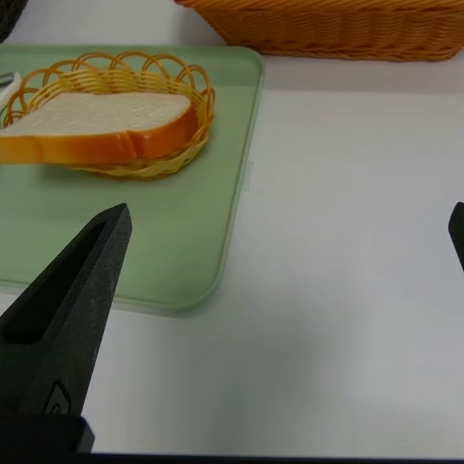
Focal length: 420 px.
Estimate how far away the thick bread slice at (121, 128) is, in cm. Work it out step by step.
True size ≈ 13.7 cm
Edges: (4, 128), (196, 128)
Apparent size = 196 − 4 = 192 px
Distance from the camera = focal length × true size ÷ apparent size = 420 × 13.7 ÷ 192 = 30.0 cm
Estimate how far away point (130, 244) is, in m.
0.34
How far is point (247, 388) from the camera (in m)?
0.28
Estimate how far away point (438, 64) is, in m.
0.38
